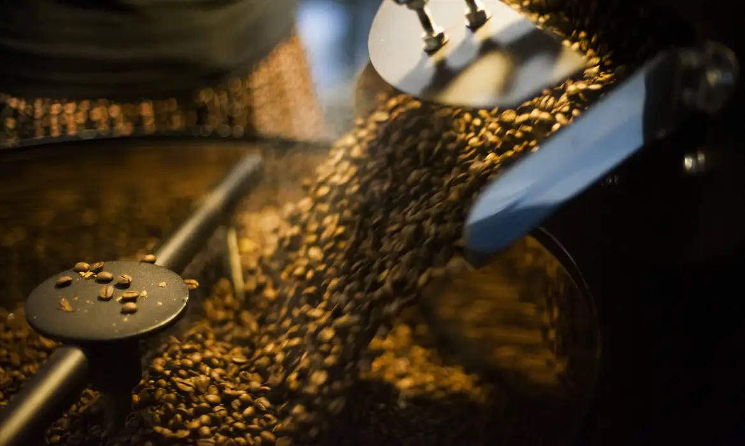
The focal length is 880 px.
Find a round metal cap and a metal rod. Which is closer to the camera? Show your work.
Round metal cap: at (106, 311), depth ~ 47.0 cm
Metal rod: at (208, 216), depth ~ 69.4 cm
Depths: 47.0 < 69.4
Closer: round metal cap
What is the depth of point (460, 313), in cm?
69.2
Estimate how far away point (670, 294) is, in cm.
50.2
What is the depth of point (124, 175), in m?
0.72
